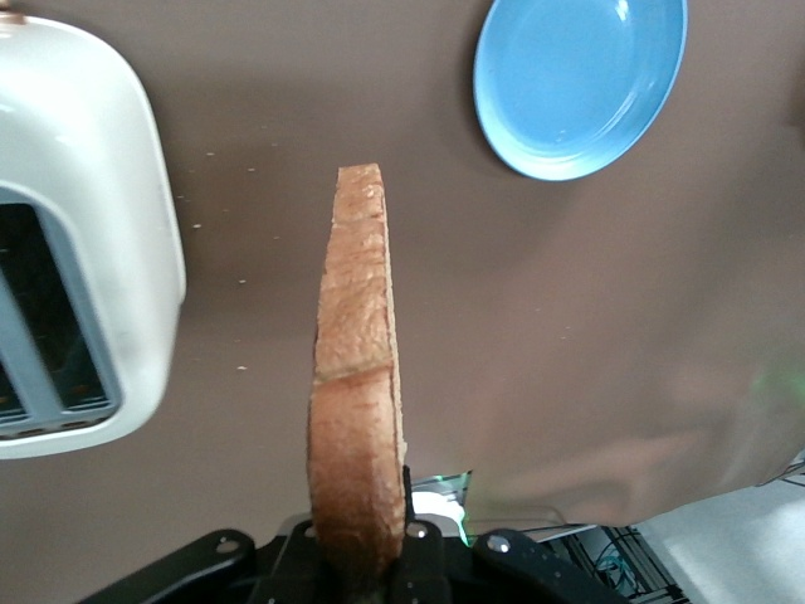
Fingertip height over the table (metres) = 0.312
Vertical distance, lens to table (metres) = 0.413
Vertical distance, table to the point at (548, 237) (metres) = 0.000
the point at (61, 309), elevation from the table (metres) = 0.147
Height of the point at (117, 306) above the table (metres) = 0.162
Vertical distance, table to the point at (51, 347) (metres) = 0.151
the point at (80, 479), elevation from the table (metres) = 0.000
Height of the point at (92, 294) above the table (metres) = 0.163
